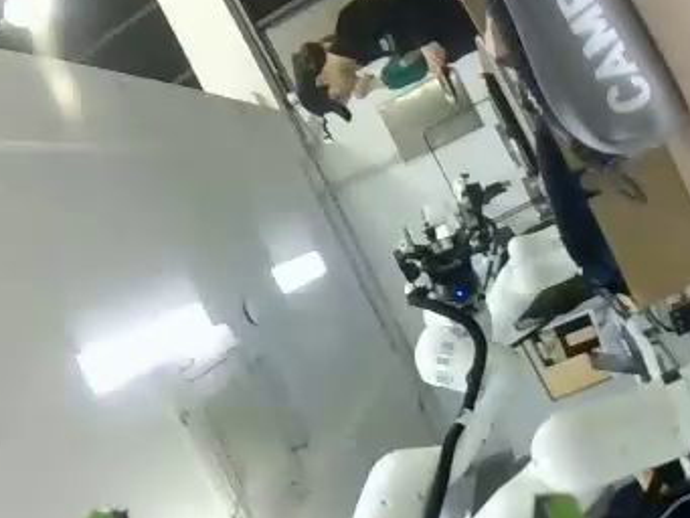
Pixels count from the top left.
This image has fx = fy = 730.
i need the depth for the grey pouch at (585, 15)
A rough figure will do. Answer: About 0.5 metres.
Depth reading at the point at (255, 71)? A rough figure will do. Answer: About 5.6 metres.
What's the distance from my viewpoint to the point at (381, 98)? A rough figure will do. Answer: About 5.8 metres.
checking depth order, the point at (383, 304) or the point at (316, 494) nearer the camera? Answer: The point at (316, 494).
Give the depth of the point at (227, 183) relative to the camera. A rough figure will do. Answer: About 4.5 metres.
